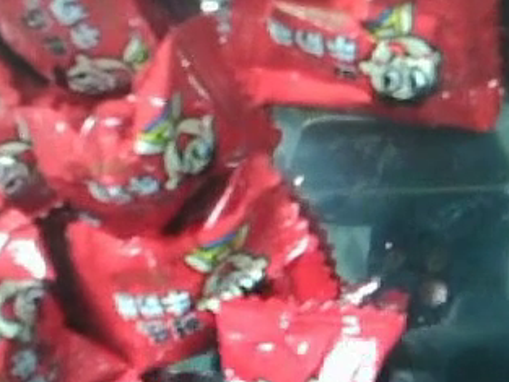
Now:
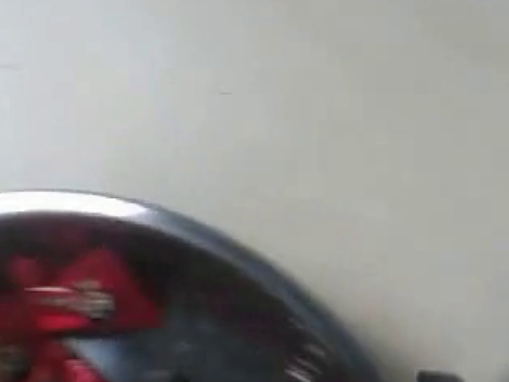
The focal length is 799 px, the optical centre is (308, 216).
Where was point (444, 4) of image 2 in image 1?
out of view
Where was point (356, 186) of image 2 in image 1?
out of view
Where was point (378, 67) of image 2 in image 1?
out of view
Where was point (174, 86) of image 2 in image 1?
out of view
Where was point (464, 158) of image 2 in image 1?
out of view
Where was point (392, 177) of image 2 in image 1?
out of view
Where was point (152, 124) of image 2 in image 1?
out of view
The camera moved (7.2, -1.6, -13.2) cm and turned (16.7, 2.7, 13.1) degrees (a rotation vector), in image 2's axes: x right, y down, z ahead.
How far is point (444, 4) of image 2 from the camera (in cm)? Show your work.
In image 1: out of view, so can't triangulate
Depth by eye ≈ 27.4 cm
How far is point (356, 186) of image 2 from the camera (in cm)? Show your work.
In image 1: out of view, so can't triangulate
Depth by eye ≈ 26.4 cm
